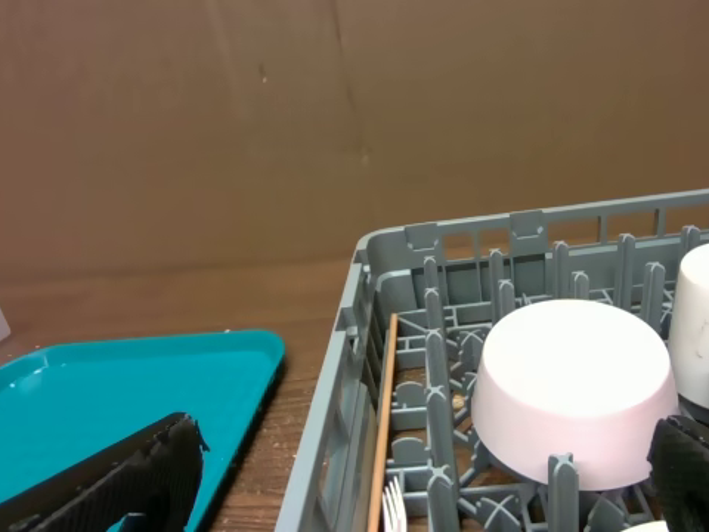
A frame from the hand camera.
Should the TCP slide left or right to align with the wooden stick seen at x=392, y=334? Left
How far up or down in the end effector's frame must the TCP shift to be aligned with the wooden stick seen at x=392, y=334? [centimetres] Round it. Down by 17 cm
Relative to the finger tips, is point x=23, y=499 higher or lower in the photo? Lower
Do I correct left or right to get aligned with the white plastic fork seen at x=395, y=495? Left
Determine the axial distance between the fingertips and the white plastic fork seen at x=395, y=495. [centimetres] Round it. ~12 cm
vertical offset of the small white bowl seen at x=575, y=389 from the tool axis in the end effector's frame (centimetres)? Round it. Down by 8 cm
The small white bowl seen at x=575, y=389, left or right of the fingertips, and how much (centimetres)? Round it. Right by 7 cm
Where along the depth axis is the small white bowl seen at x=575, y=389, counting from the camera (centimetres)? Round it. ~23 cm
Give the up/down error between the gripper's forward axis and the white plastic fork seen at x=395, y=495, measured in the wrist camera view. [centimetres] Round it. Down by 16 cm
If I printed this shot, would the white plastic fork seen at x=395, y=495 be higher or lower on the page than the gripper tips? Lower
